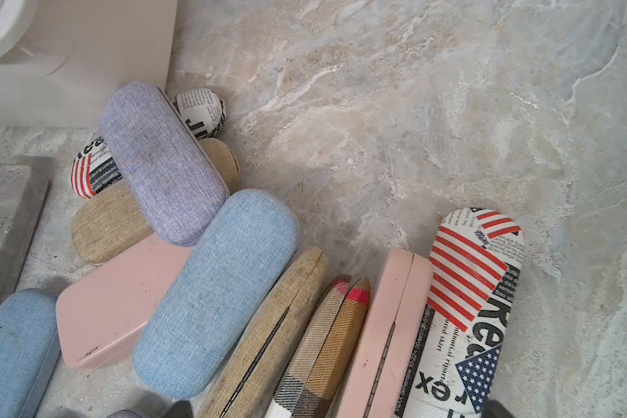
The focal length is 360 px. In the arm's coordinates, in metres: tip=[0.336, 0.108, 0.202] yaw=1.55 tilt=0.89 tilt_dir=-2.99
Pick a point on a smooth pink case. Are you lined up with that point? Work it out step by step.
Smooth pink case: at (381, 359)
Where the gripper would land if lowered vertically: (375, 397)
Gap right in the image ≈ 0.005 m
Gap up in the image ≈ 0.018 m
Image right, in the arm's axes = (cos(yaw), sin(yaw)) = (cos(1.55), sin(1.55)) = (0.021, 1.000)
Image up, in the arm's axes = (-sin(yaw), cos(yaw)) = (-1.000, 0.021)
Move = gap right × image right + gap up × image up = 0.005 × (0.021, 1.000) + 0.018 × (-1.000, 0.021) = (-0.018, 0.005) m
New position = tip + move = (0.336, 0.108) + (-0.018, 0.005) = (0.318, 0.113) m
Length of the move = √((-0.018)² + 0.005²) = 0.019 m
Lined up (within 0.02 m)? 0.019 < 0.02, so yes
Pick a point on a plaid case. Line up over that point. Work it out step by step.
Plaid case: at (305, 386)
Where the gripper would land if lowered vertically: (375, 397)
Gap right in the image ≈ -0.043 m
Gap up in the image ≈ 0.004 m
Image right, in the arm's axes = (cos(yaw), sin(yaw)) = (cos(1.55), sin(1.55)) = (0.021, 1.000)
Image up, in the arm's axes = (-sin(yaw), cos(yaw)) = (-1.000, 0.021)
Move = gap right × image right + gap up × image up = -0.043 × (0.021, 1.000) + 0.004 × (-1.000, 0.021) = (-0.005, -0.043) m
New position = tip + move = (0.336, 0.108) + (-0.005, -0.043) = (0.331, 0.065) m
Length of the move = √((-0.005)² + (-0.043)²) = 0.043 m
Lined up before the move (within 0.02 m)? 0.043 ≥ 0.02, so no
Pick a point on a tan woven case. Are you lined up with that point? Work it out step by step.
Tan woven case: at (263, 354)
Where the gripper would land if lowered vertically: (375, 397)
Gap right in the image ≈ -0.071 m
Gap up in the image ≈ 0.022 m
Image right, in the arm's axes = (cos(yaw), sin(yaw)) = (cos(1.55), sin(1.55)) = (0.021, 1.000)
Image up, in the arm's axes = (-sin(yaw), cos(yaw)) = (-1.000, 0.021)
Move = gap right × image right + gap up × image up = -0.071 × (0.021, 1.000) + 0.022 × (-1.000, 0.021) = (-0.023, -0.071) m
New position = tip + move = (0.336, 0.108) + (-0.023, -0.071) = (0.313, 0.037) m
Length of the move = √((-0.023)² + (-0.071)²) = 0.075 m
Lined up (within 0.02 m)? 0.075 ≥ 0.02, so no
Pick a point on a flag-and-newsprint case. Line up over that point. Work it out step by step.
Flag-and-newsprint case: at (462, 332)
Where the gripper would land if lowered vertically: (375, 397)
Gap right in the image ≈ 0.055 m
Gap up in the image ≈ 0.035 m
Image right, in the arm's axes = (cos(yaw), sin(yaw)) = (cos(1.55), sin(1.55)) = (0.021, 1.000)
Image up, in the arm's axes = (-sin(yaw), cos(yaw)) = (-1.000, 0.021)
Move = gap right × image right + gap up × image up = 0.055 × (0.021, 1.000) + 0.035 × (-1.000, 0.021) = (-0.034, 0.056) m
New position = tip + move = (0.336, 0.108) + (-0.034, 0.056) = (0.302, 0.164) m
Length of the move = √((-0.034)² + 0.056²) = 0.066 m
Lined up before the move (within 0.02 m)? 0.066 ≥ 0.02, so no
